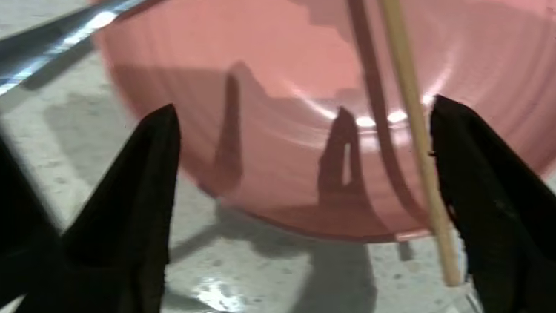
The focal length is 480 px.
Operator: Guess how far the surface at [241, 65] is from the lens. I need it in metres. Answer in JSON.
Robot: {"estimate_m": 0.197}
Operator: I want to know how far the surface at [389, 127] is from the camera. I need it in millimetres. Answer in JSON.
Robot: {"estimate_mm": 195}
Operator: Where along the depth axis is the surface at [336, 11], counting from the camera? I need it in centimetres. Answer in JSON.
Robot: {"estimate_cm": 19.8}
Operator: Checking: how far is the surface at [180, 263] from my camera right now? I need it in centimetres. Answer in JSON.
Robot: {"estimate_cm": 19.5}
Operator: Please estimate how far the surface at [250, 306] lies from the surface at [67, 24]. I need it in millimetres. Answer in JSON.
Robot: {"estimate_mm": 127}
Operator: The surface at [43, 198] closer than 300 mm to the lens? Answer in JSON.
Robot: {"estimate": true}
